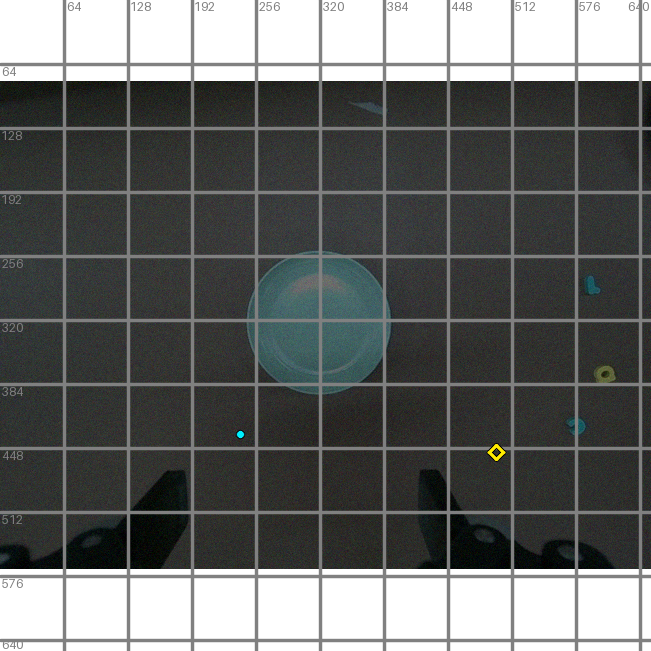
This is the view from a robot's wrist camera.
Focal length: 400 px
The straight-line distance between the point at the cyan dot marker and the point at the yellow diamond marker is 37.6 centimeters.
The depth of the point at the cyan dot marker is 58.4 centimeters.
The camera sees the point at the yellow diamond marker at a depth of 57.3 centimeters.
